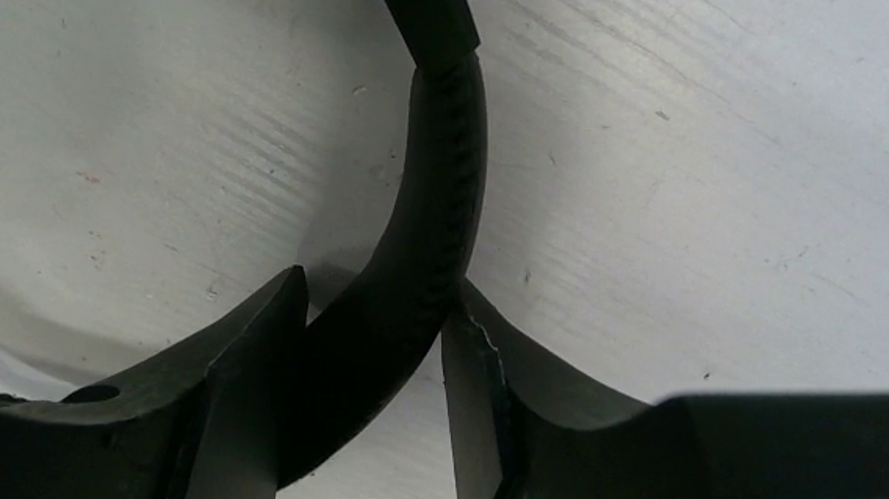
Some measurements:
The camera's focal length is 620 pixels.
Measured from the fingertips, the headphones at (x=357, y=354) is 0.023 metres away.
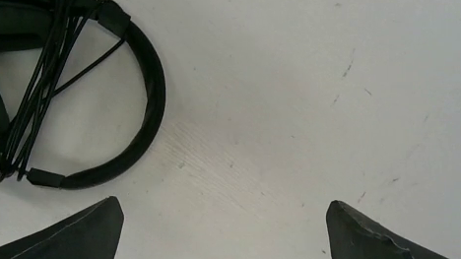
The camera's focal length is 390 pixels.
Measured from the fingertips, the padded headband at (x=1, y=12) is 0.232 metres away.
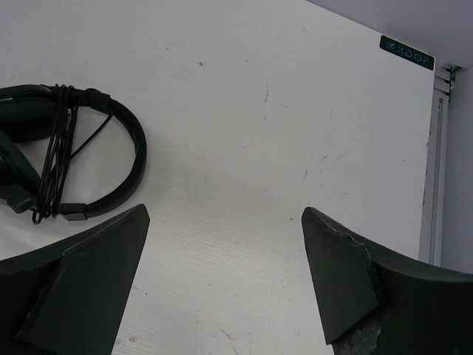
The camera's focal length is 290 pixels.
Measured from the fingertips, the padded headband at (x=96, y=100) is 0.294 metres away.
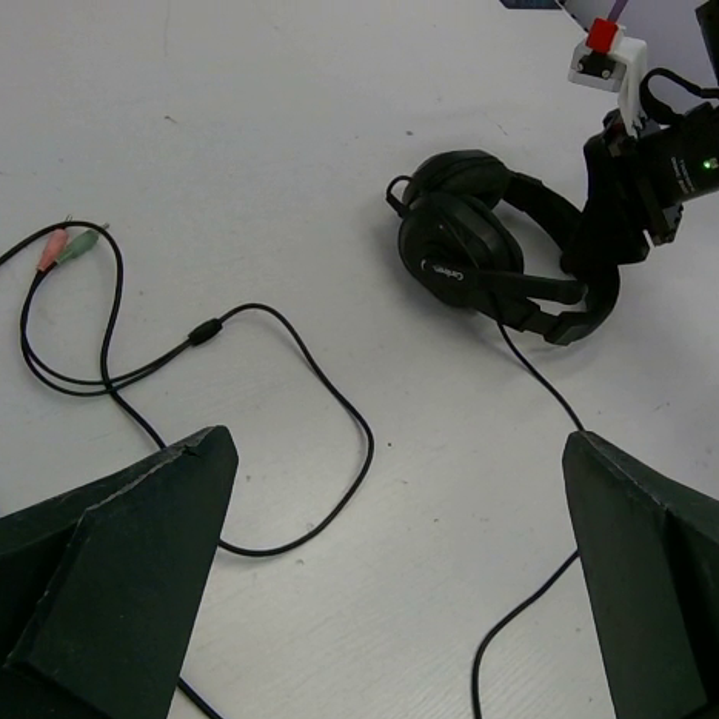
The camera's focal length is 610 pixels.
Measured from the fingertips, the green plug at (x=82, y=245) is 0.320 metres away.
